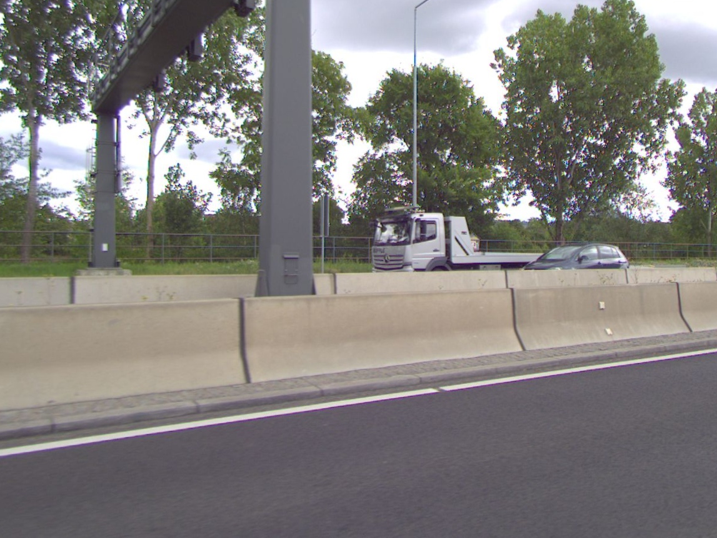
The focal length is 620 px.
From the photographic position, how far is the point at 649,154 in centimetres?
4347

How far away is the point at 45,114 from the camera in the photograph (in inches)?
1016

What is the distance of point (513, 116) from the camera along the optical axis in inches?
1629

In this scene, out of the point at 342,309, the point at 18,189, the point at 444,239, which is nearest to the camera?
the point at 342,309

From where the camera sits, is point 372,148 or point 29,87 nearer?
point 29,87

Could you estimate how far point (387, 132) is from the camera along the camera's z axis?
36.3 metres

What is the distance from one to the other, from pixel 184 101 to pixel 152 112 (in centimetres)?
176

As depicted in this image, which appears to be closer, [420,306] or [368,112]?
[420,306]

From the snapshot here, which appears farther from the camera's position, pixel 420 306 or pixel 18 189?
pixel 18 189

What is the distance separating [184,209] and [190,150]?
3.04 meters

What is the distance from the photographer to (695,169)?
5285cm

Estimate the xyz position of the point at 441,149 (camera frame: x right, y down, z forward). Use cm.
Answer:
(482, -664, 3526)

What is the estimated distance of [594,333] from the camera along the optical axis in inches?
324

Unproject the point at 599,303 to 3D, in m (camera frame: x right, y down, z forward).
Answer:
(3.38, 0.46, 8.53)

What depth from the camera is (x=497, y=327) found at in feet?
24.6

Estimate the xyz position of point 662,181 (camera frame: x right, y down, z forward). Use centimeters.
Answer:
(2771, -764, 5468)

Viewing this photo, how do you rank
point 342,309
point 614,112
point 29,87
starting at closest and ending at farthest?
point 342,309 < point 29,87 < point 614,112

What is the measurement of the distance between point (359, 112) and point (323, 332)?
2564 centimetres

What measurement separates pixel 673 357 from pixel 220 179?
27566mm

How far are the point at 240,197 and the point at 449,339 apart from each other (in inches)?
1151

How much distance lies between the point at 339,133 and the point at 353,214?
6.38m

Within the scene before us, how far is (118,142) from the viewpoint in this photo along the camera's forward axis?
64.4 ft

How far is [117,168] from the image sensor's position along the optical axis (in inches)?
777
